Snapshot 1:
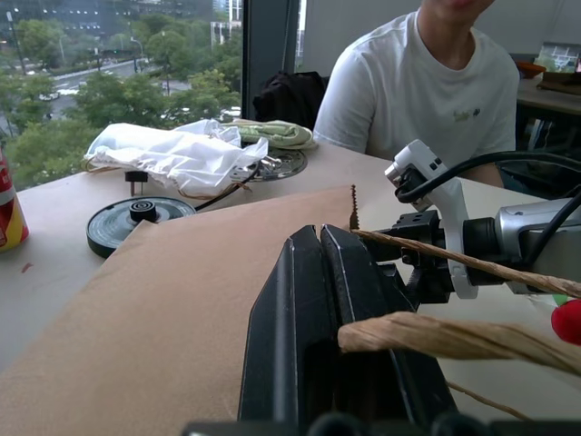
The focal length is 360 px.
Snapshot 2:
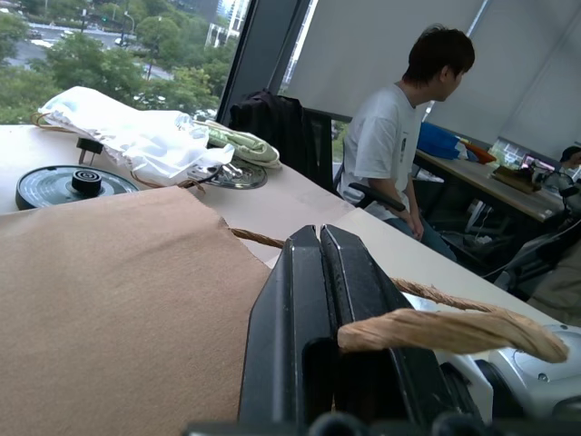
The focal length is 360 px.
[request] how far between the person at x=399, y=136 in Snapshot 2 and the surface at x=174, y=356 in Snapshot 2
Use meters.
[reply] ~1.227 metres.
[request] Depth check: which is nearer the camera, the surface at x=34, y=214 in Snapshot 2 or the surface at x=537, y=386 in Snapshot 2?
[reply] The surface at x=34, y=214 in Snapshot 2.
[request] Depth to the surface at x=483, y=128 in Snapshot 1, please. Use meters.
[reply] ~0.783 metres.
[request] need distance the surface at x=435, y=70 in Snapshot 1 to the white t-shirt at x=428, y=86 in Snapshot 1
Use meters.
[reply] ~0.033 metres.
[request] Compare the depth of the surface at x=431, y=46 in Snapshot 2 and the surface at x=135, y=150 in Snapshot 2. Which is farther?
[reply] The surface at x=431, y=46 in Snapshot 2.
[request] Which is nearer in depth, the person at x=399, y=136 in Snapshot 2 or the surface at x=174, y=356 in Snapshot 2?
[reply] The surface at x=174, y=356 in Snapshot 2.
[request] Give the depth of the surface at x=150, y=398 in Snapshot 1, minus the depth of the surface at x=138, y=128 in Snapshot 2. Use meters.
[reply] -0.369 metres.
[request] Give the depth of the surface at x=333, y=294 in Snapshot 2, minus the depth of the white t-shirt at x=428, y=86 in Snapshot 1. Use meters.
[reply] -0.676 metres.
